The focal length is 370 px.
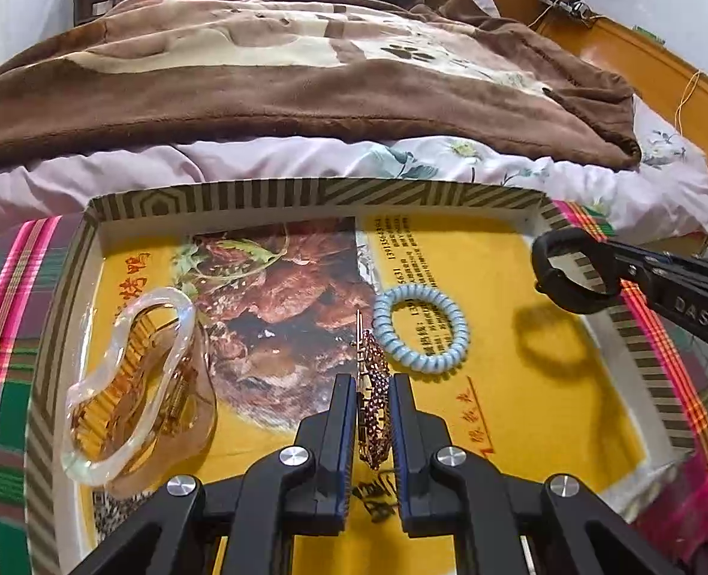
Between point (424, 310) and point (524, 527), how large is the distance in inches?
5.84

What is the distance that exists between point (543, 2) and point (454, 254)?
2.042 meters

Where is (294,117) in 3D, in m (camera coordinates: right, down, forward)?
(-0.076, -0.209, 0.417)

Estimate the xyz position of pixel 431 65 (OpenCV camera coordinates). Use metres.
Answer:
(0.178, -0.528, 0.746)

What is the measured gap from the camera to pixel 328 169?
1.232ft

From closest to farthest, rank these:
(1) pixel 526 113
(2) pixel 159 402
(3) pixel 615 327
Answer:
1. (2) pixel 159 402
2. (3) pixel 615 327
3. (1) pixel 526 113

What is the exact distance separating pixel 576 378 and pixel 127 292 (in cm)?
26.9

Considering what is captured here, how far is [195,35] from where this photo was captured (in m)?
0.536

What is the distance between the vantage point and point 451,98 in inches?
24.05

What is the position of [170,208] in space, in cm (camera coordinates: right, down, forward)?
(-11.1, -4.7, 20.0)

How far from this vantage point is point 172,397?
0.122 metres

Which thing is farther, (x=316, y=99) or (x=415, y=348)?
(x=316, y=99)

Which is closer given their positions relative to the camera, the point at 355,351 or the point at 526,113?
the point at 355,351

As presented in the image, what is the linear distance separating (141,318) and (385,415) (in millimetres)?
109

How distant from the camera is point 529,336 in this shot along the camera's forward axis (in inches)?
8.12

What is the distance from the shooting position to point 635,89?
104.4cm

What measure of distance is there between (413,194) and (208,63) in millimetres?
510

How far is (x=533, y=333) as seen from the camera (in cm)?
20.8

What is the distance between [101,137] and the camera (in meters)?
0.326

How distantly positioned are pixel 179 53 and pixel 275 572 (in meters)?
0.718

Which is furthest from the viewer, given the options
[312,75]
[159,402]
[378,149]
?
[312,75]

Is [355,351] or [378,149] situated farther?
[378,149]

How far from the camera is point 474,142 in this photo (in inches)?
18.30
